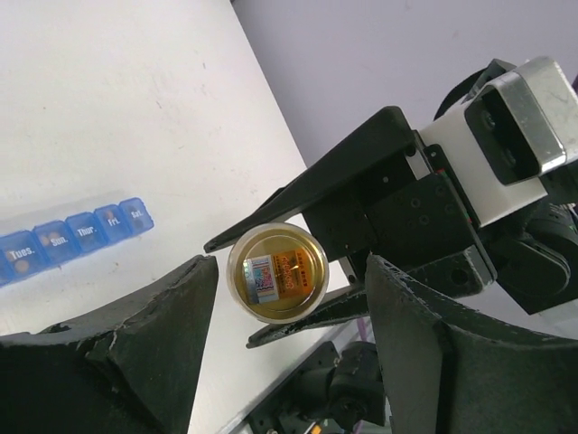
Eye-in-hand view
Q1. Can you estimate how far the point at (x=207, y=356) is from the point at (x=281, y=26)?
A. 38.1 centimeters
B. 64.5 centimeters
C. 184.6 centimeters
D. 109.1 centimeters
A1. B.

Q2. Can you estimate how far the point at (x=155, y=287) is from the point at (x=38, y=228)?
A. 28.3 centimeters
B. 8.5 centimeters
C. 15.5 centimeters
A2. A.

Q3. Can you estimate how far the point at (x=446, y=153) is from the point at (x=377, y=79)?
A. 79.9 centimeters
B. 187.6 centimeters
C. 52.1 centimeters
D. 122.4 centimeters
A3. C.

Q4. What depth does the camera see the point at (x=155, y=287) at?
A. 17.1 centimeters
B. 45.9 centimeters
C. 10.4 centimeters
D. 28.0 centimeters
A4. C.

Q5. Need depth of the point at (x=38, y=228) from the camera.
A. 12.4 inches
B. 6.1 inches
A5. A.

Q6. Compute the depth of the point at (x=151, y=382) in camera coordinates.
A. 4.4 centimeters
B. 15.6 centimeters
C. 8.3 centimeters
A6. C.

